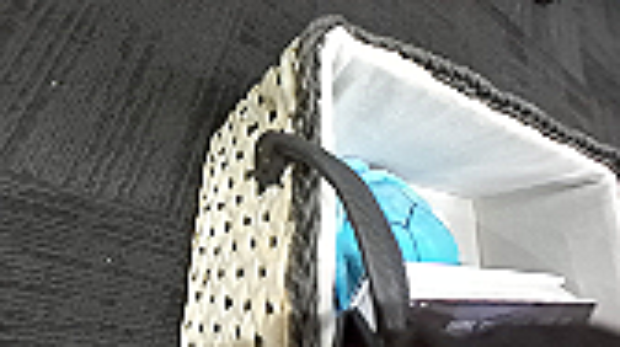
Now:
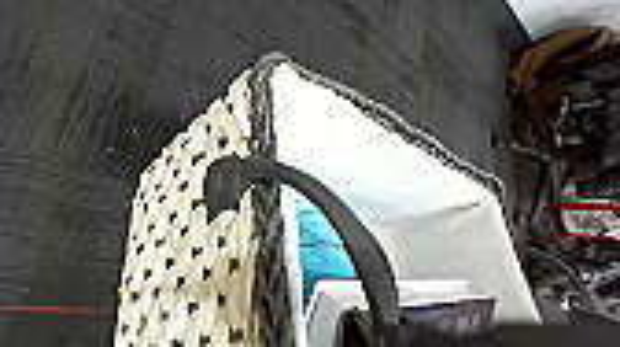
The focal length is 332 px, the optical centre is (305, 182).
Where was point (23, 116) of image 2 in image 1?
[130, 150]
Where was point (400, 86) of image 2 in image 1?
[570, 110]
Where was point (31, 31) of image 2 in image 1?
[148, 32]
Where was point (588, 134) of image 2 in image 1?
out of view
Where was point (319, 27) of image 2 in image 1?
[474, 37]
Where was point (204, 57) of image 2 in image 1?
hidden
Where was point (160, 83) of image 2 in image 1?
hidden
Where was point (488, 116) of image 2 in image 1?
out of view
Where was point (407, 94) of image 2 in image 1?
[579, 119]
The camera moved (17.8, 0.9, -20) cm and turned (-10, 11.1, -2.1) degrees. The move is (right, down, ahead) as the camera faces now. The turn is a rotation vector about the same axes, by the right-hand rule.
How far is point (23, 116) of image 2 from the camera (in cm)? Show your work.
In image 1: (130, 150)
Lens distortion: small
Corrected for the turn = (130, 150) rotated by (10, -11.1, 2.1) degrees = (31, 72)
Parallax in y = 72 − 116 = -44 px
Pixels from centre = 72 − 182 = -110 px
Depth = (focal length × move down − pixels from centre × move ahead) ÷ parallax = (332 × 0.9 − (-110) × (-20)) ÷ (-44) = (298.8 − 2200) ÷ (-44) = -1901.2 ÷ (-44) = 43.2 cm
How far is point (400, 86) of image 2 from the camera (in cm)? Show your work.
In image 1: (570, 110)
Lens distortion: small
Corrected for the turn = (570, 110) rotated by (10, -11.1, 2.1) degrees = (490, 68)
Parallax in x = 490 − 400 = 90 px
Pixels from centre = 490 − 305 = 185 px
Depth = (focal length × move right − pixels from centre × move ahead) ÷ parallax = (332 × 17.8 − 185 × (-20)) ÷ 90 = (5909.6 − (-3700)) ÷ 90 = 9609.6 ÷ 90 = 106.8 cm
